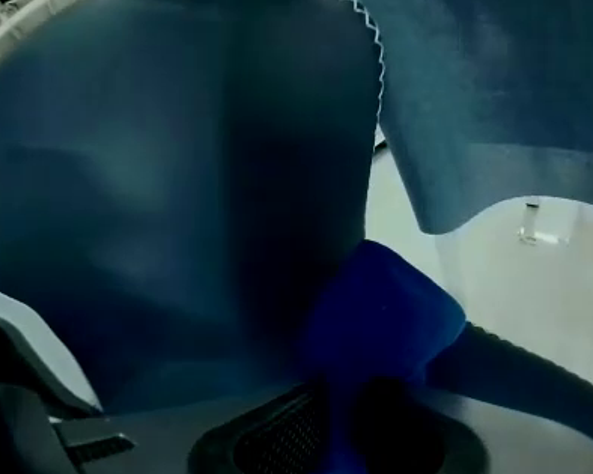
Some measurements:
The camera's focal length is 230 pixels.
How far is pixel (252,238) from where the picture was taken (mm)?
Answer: Approximately 139 mm
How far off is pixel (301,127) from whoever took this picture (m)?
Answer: Approximately 0.129 m
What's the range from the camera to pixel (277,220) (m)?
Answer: Approximately 0.141 m
